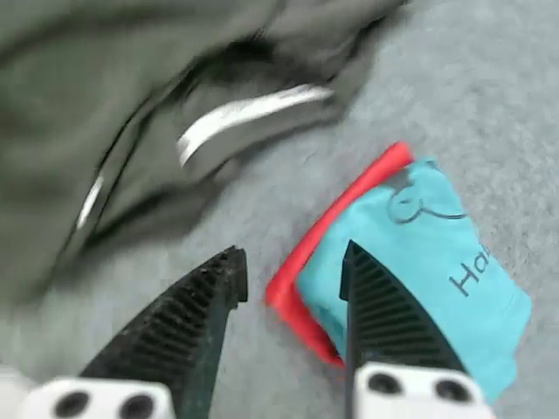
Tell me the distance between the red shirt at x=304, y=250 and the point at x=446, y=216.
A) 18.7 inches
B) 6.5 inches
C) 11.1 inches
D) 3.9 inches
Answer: D
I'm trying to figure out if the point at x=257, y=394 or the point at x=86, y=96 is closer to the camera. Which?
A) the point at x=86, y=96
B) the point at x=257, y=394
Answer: A
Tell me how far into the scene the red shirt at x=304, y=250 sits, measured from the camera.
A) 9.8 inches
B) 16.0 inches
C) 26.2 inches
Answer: A
